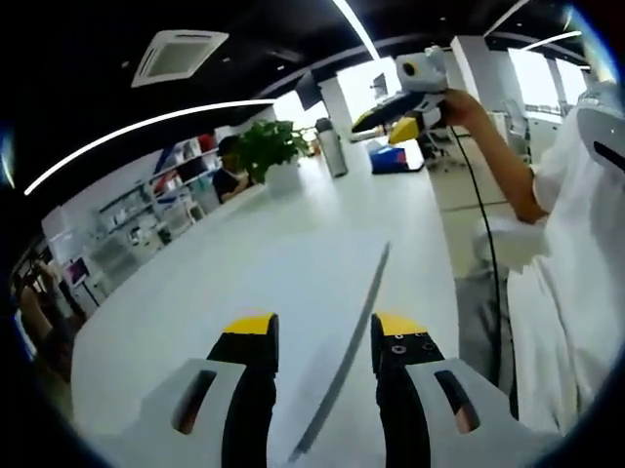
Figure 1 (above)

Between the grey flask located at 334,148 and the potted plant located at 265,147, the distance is 10.4 in.
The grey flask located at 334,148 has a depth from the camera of 29.2 in.
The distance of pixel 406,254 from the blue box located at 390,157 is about 19.4 in.
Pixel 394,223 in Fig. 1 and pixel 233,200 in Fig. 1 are 46.1 in apart.
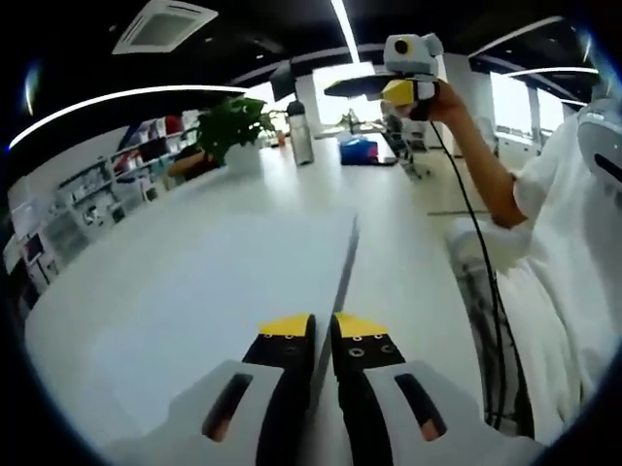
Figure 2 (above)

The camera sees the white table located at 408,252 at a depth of 7.9 in.
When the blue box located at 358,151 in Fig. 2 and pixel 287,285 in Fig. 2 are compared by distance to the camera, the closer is pixel 287,285 in Fig. 2.
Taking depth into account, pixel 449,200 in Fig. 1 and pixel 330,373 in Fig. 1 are 90.5 in apart.
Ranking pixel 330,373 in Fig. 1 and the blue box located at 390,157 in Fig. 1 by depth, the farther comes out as the blue box located at 390,157 in Fig. 1.
